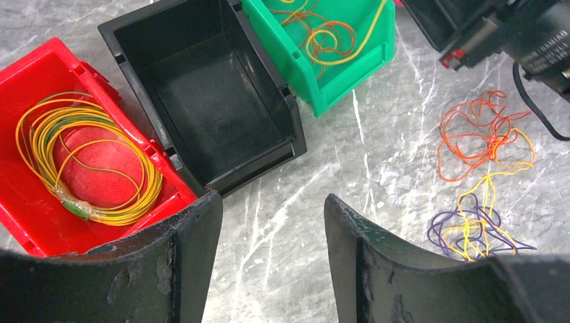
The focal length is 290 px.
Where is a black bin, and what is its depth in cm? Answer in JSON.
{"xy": [202, 101], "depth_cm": 32.6}
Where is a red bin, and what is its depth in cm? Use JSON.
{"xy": [41, 75], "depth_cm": 24.5}
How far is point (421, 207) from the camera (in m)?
0.357
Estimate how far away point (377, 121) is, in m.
0.359
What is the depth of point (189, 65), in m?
0.328
